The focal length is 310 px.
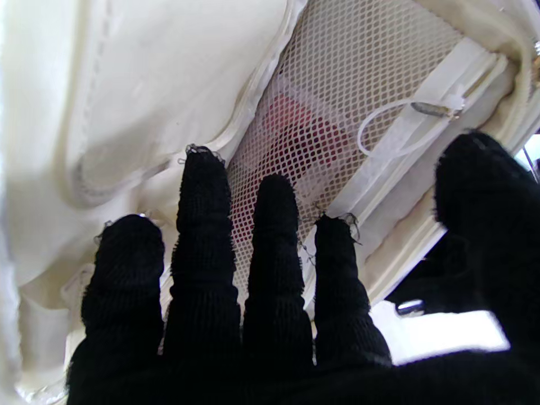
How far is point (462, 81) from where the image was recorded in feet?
0.41

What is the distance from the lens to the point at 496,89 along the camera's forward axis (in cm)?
12.4

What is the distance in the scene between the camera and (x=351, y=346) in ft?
0.30

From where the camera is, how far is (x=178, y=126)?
130mm

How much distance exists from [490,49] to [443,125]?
0.03m

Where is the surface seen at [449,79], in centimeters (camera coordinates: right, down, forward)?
(7.3, -5.0, 12.8)

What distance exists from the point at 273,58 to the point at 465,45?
0.272 feet

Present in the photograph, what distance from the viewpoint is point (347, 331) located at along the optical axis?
0.317 feet

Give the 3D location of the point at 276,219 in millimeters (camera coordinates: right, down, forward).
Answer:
(2, 6, 111)

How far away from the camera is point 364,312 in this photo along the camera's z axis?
10.3 centimetres

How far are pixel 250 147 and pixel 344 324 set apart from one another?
10.8cm

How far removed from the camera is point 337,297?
0.11 metres

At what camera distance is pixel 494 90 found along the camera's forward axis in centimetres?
12.4

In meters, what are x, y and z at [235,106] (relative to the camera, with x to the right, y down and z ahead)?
(-0.018, -0.050, 0.159)

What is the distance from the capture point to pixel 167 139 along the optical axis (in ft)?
0.42
